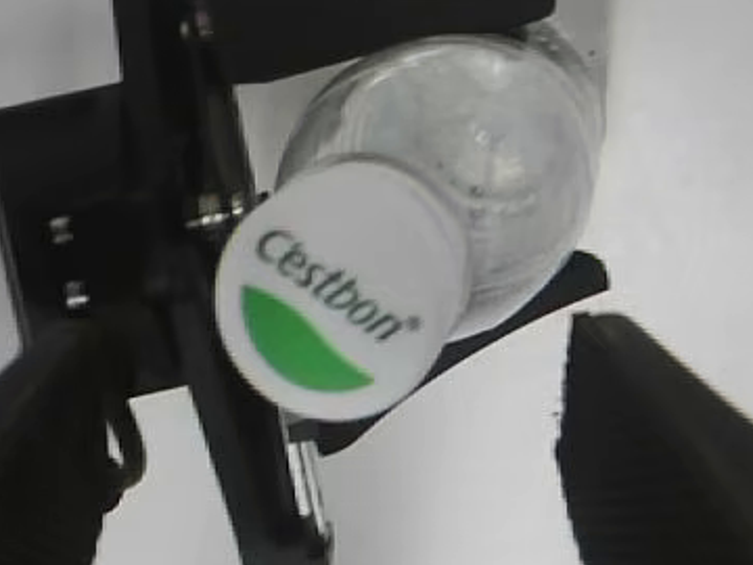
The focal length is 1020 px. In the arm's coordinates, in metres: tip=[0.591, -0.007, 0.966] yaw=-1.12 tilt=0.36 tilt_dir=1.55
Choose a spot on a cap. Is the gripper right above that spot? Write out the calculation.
Cap: at (335, 306)
Spot straight below the gripper: (365, 349)
Error right in the picture ≈ -0.004 m
Error up in the picture ≈ 0.005 m
Picture right, in the arm's axes = (cos(yaw), sin(yaw)) = (cos(-1.12), sin(-1.12)) = (0.436, -0.900)
Picture up, in the arm's axes = (-sin(yaw), cos(yaw)) = (0.900, 0.436)
Move = error right · picture right + error up · picture up = -0.004 · (0.436, -0.900) + 0.005 · (0.900, 0.436) = (0.003, 0.006) m
Target = tip + move = (0.591, -0.007) + (0.003, 0.006) = (0.594, -0.001) m
Length of the move = √(0.003² + 0.006²) = 0.007 m
Lined up (within 0.02 m)? 0.007 < 0.02, so yes
